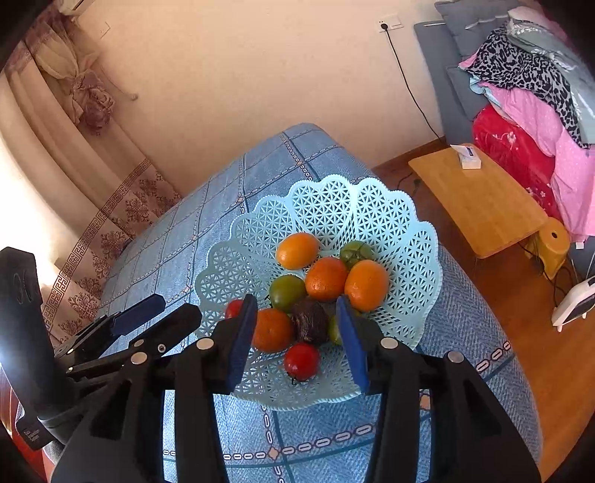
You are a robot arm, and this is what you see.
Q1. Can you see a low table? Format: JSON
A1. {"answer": true}

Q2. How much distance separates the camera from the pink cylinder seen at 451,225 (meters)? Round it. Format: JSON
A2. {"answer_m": null}

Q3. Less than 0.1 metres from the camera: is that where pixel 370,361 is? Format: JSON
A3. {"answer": true}

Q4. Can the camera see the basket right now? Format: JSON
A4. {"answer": true}

